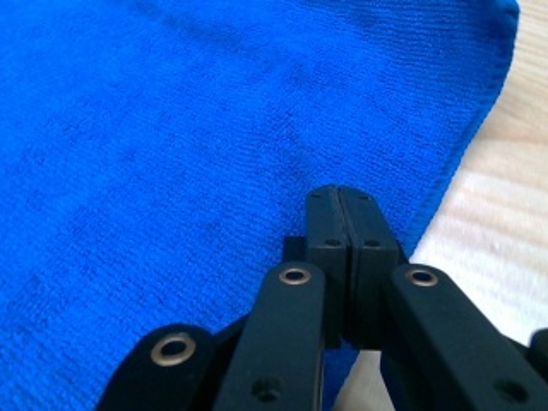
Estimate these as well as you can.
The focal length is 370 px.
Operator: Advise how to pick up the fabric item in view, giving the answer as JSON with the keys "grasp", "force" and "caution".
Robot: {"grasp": "pinch a fold or the hemmed edge between the fingertips", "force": "light but firm enough to stop it slipping", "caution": "lift slowly so the fabric doesn't snag or drag"}
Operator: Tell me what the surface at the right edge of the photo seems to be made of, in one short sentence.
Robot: It seems to be made of light wood, or something with a wood-grain finish.
Operator: Tell me which of the cloth seen at (158,129) and pixel (14,26) sits nearer to the lens. Answer in a sentence.
Robot: The closer one is the cloth seen at (158,129).
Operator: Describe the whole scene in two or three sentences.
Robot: A bright blue cloth with a fine, towel-like texture covers most of the view, lying on a pale wood-grain surface. A black gripper reaches in from the bottom, with its two fingers together near the cloth's edge.
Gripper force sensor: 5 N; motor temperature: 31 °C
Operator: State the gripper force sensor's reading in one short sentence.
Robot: The gripper force sensor reads 5 N.
Operator: What's the spatial distance between the cloth seen at (158,129) and pixel (350,309), in centimeters? Answer in a sentence.
Robot: The distance is about 10.5 centimeters.
